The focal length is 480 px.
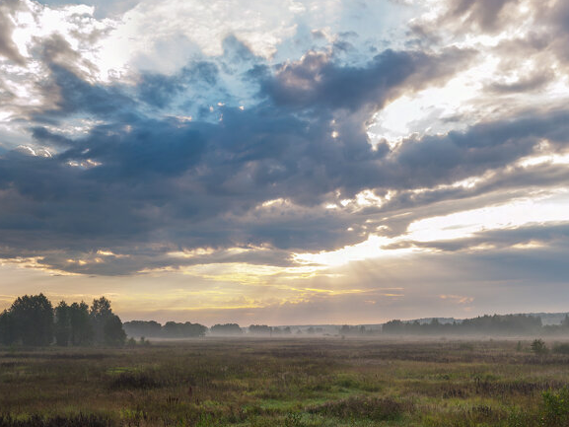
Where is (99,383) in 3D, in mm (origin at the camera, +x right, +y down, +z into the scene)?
(-11648, 10622, 28255)

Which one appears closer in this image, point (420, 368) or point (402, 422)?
point (402, 422)

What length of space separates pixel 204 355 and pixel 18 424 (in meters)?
46.9

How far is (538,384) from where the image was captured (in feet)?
95.5

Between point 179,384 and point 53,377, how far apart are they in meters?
10.7

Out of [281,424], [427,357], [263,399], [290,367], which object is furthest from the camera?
[427,357]

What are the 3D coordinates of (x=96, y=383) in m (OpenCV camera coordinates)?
(-11.83, 10.62, 28.21)

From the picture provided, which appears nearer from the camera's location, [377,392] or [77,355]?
[377,392]

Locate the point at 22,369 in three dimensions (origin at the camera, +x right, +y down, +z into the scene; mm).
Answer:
(-23081, 13854, 38515)

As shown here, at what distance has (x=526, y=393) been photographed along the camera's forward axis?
25.1 m

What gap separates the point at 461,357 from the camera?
2271 inches

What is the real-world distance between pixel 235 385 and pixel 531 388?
15.0m

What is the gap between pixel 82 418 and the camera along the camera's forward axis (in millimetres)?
16257

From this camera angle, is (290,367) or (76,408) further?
(290,367)

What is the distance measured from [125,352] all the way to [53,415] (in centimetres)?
6122

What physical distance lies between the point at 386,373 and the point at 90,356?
40.8 metres

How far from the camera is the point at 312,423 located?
17.0m

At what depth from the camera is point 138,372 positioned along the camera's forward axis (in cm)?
3442

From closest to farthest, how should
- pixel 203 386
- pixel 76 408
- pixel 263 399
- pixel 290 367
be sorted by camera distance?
pixel 76 408
pixel 263 399
pixel 203 386
pixel 290 367

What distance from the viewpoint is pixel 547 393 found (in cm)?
1590

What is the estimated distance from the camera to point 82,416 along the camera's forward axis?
657 inches

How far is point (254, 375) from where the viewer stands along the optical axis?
35200mm

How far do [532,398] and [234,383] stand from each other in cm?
1506
